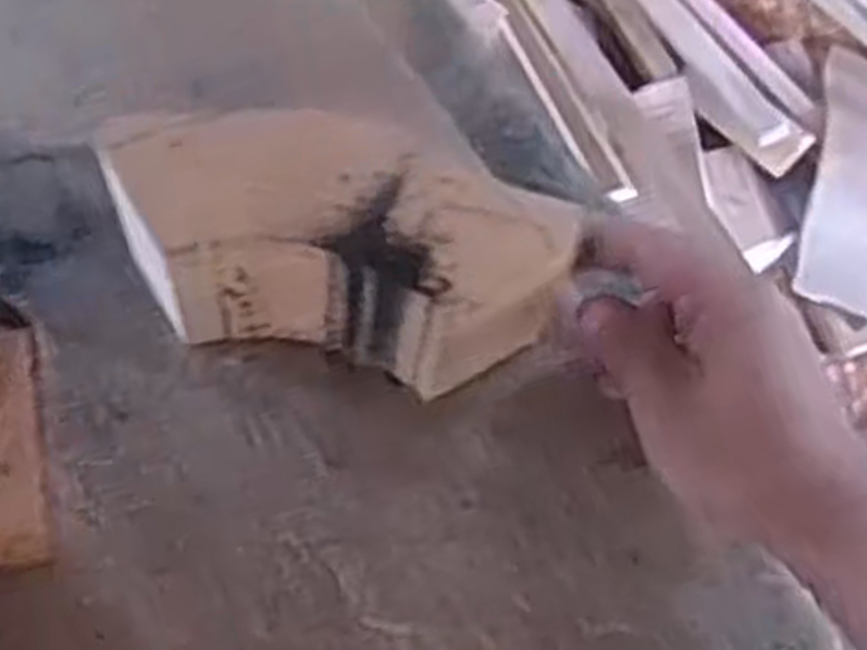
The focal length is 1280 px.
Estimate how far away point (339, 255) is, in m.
0.48
